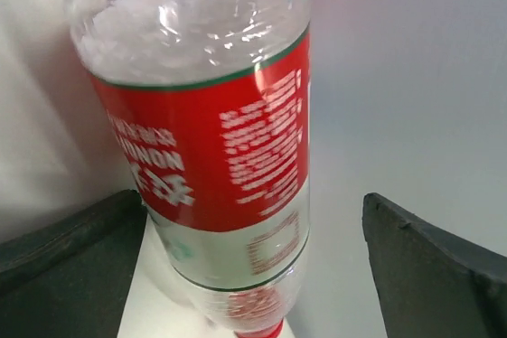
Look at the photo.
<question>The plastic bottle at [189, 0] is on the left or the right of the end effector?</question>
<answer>Left.</answer>
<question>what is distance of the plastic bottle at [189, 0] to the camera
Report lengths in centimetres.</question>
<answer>8.8 centimeters.</answer>
